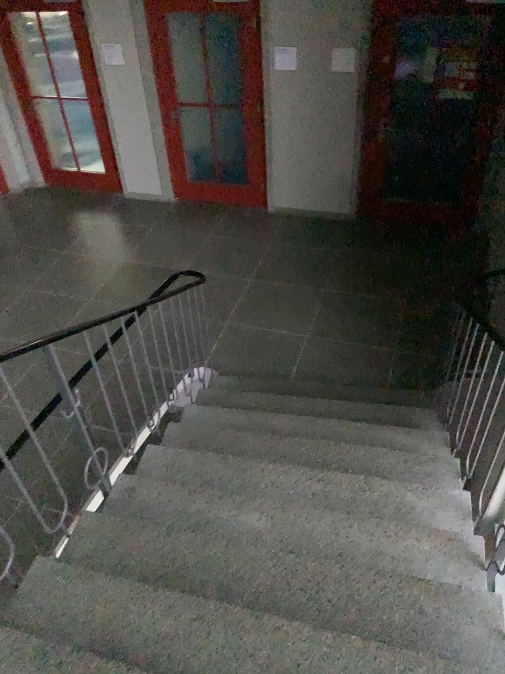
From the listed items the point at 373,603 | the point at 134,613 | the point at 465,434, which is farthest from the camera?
the point at 465,434

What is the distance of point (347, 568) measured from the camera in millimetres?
2107

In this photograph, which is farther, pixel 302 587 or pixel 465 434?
pixel 465 434

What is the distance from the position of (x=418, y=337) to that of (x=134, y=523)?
311cm

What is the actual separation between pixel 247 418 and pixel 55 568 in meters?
1.69

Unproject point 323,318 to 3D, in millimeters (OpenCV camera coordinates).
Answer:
(643, -100, 4965)

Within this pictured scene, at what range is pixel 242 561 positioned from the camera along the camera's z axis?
2107 millimetres

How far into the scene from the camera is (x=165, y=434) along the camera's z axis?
3.18m

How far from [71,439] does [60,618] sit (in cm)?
126

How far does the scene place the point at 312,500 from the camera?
2564 millimetres

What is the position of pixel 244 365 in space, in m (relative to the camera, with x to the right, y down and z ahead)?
(-0.05, 0.28, 4.37)

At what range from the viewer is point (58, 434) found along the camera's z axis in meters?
3.06

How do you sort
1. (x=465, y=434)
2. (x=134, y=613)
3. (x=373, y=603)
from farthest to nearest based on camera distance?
(x=465, y=434)
(x=373, y=603)
(x=134, y=613)

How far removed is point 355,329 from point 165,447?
2.33 metres

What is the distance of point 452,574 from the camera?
2.10m

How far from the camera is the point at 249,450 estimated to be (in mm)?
3037

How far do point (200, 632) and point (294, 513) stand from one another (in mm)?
787

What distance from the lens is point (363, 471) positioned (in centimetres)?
285

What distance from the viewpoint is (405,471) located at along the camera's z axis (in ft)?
9.41

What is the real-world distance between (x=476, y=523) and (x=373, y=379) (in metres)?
1.87

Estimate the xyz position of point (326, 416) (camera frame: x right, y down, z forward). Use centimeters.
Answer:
(48, 55, 358)
